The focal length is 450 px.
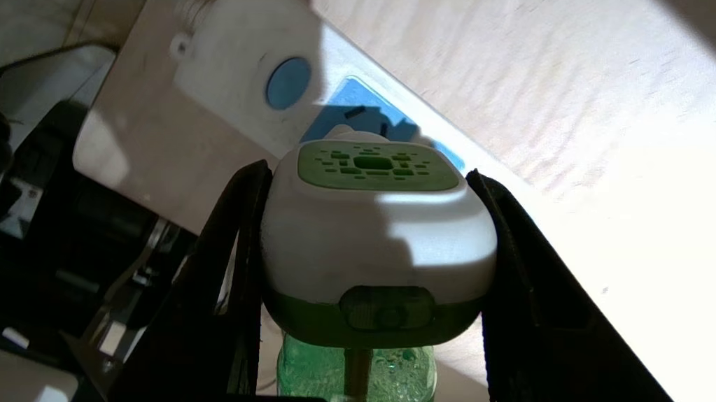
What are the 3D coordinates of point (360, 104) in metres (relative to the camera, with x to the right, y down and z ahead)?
(0.001, -0.043, 0.203)

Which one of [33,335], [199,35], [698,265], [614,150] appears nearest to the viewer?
[199,35]

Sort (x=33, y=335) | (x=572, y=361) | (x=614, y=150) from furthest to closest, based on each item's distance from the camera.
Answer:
(x=33, y=335) > (x=614, y=150) > (x=572, y=361)

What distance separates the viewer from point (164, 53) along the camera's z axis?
185 mm

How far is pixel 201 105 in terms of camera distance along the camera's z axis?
0.19 m

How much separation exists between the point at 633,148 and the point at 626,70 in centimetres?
3.9

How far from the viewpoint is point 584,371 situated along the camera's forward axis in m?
0.07

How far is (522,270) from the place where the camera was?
8.4cm

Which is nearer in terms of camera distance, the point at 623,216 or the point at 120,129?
the point at 120,129

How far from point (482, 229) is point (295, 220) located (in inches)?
1.41

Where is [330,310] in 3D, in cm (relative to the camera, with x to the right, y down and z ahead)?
(-0.5, 2.0, 8.1)

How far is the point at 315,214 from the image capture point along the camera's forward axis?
3.20 inches

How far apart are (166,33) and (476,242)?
160 mm

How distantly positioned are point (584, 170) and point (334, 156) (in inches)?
6.87

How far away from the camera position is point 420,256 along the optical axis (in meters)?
0.08

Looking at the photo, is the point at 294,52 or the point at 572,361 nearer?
the point at 572,361

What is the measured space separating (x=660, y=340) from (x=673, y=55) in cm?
16.2

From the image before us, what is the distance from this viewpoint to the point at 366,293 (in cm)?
8.0

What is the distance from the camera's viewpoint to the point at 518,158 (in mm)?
223

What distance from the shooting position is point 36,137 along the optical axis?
0.69 m

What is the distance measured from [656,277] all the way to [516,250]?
8.55 inches

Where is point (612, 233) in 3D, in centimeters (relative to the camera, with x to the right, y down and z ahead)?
(13.2, 1.7, 24.4)

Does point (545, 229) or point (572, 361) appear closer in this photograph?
point (572, 361)
